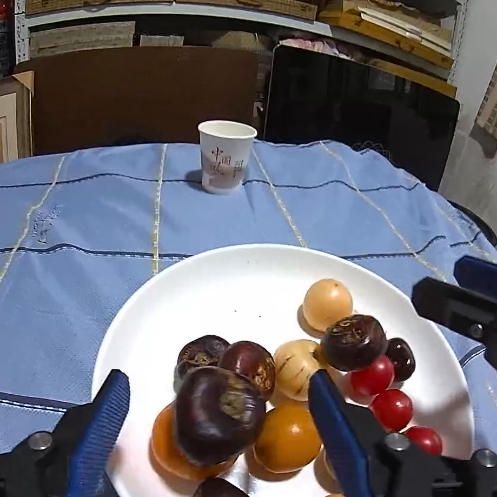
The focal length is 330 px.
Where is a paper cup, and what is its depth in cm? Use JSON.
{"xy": [227, 164], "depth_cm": 38.1}
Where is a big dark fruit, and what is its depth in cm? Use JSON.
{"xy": [220, 415], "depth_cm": 13.1}
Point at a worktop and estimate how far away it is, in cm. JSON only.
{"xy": [34, 272], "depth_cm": 27.8}
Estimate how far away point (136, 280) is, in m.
0.286
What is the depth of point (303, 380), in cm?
18.4
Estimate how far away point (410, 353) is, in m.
0.209
